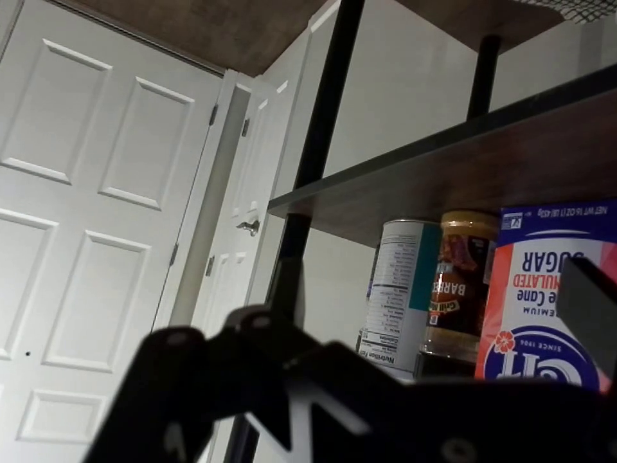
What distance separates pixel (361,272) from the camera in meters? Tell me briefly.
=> Its depth is about 1.20 metres.
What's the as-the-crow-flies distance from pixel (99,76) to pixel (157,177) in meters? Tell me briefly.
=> Around 0.53 metres, point to point.
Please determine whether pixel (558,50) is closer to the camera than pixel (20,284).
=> Yes
